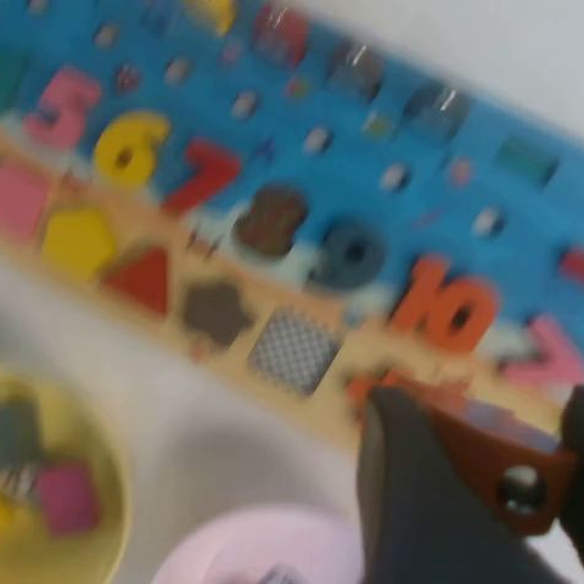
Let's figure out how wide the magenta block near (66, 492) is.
2.7 cm.

